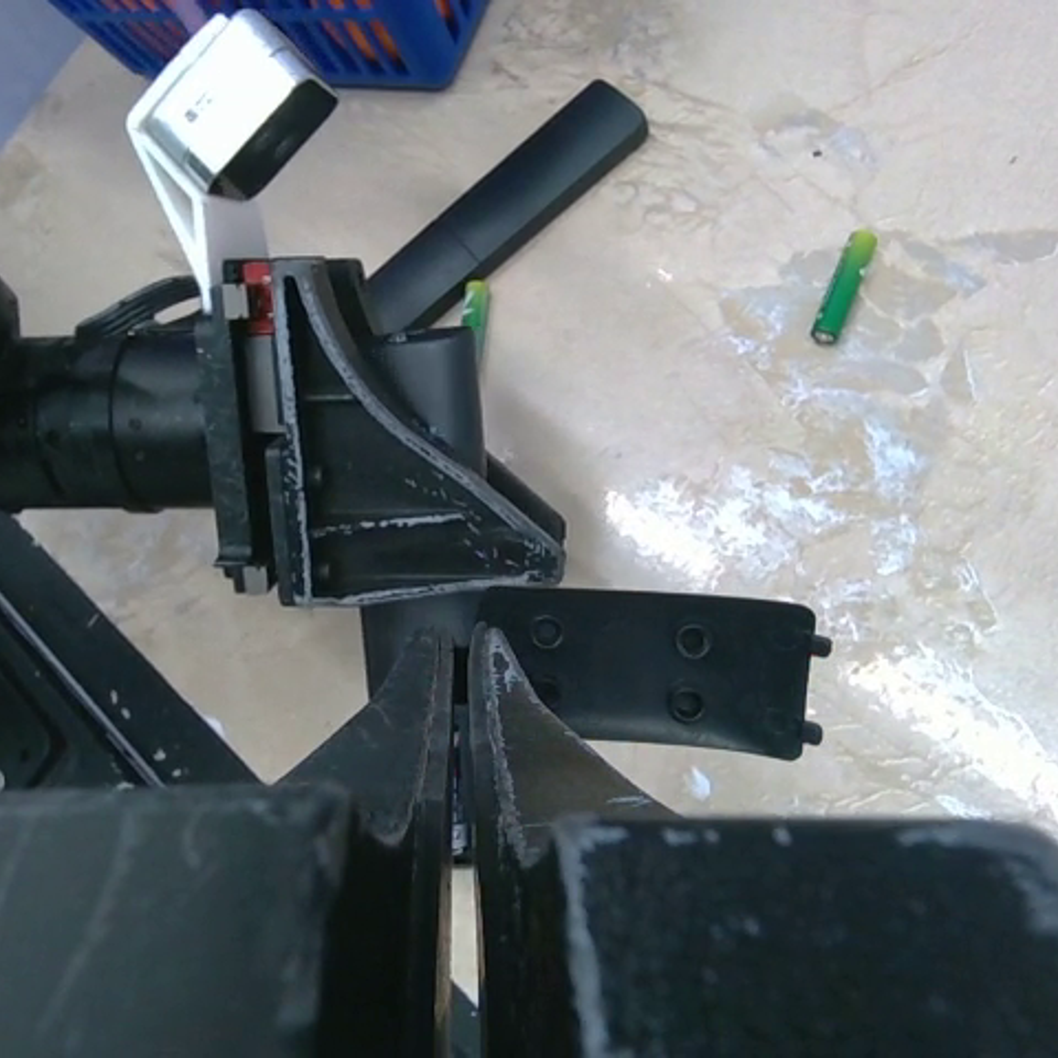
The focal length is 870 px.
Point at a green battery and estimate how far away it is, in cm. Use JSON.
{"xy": [862, 241], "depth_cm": 31.7}
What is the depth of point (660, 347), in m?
0.344
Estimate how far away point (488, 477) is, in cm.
28.6
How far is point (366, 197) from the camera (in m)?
0.427
